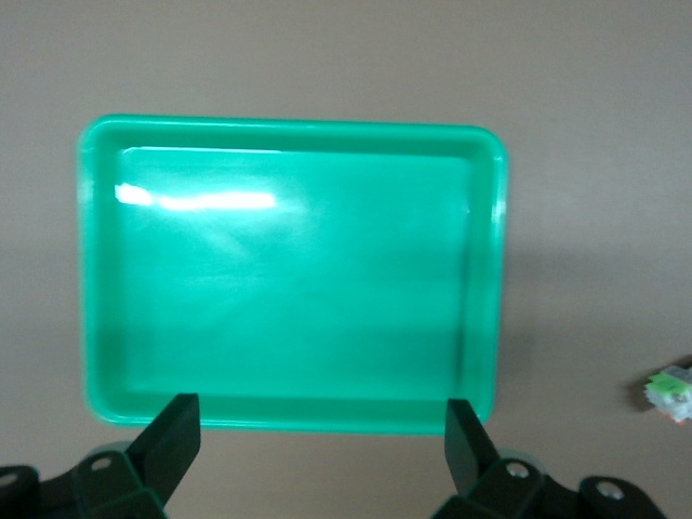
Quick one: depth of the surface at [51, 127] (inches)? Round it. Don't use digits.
Fourteen inches.

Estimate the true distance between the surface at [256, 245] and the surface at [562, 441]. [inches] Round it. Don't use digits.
Thirteen inches.

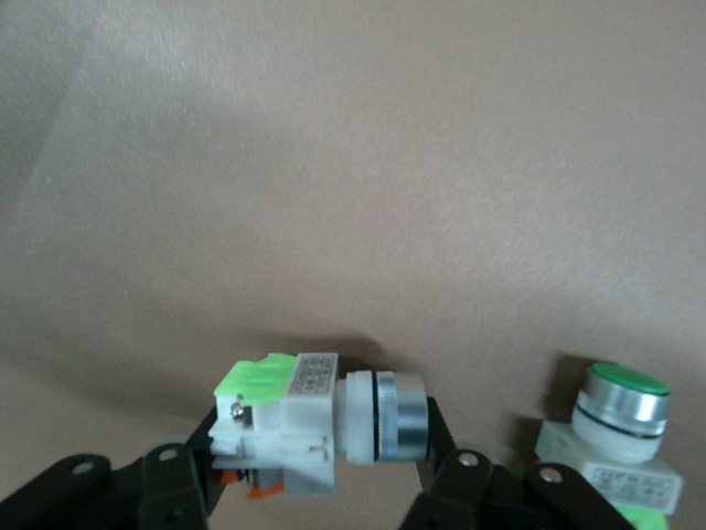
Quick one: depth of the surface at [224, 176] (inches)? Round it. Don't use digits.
Six inches.

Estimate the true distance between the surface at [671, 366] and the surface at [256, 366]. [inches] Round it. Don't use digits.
Six inches.

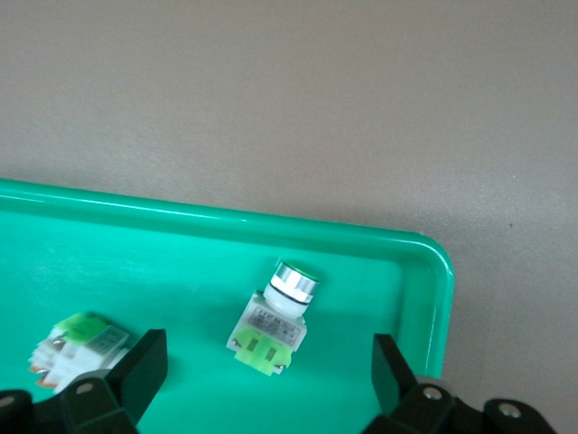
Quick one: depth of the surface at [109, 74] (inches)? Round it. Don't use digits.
Nine inches.

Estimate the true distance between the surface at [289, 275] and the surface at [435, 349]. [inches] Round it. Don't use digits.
Four inches.

